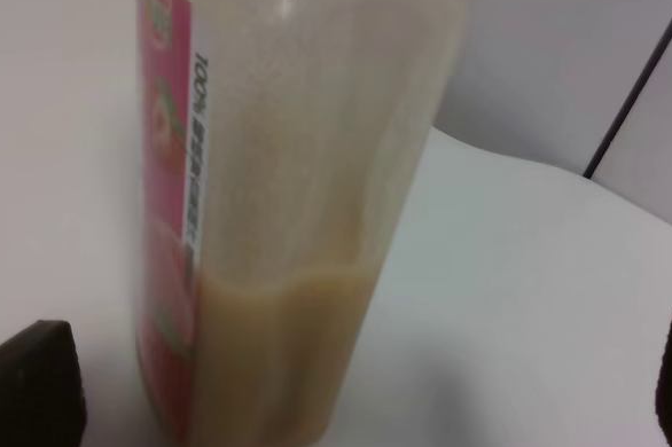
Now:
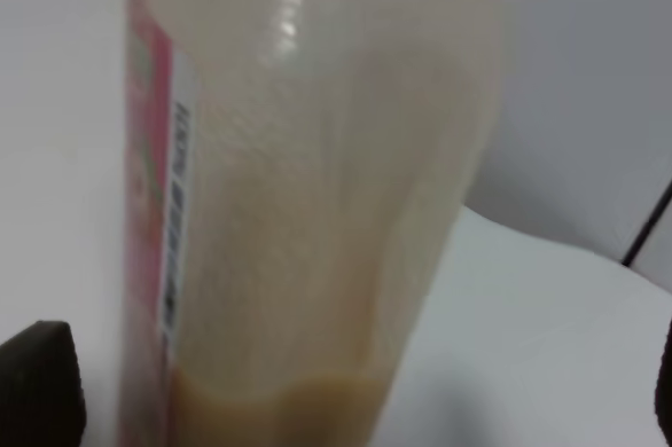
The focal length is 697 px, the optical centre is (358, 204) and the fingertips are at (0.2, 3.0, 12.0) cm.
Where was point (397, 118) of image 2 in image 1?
[375, 55]
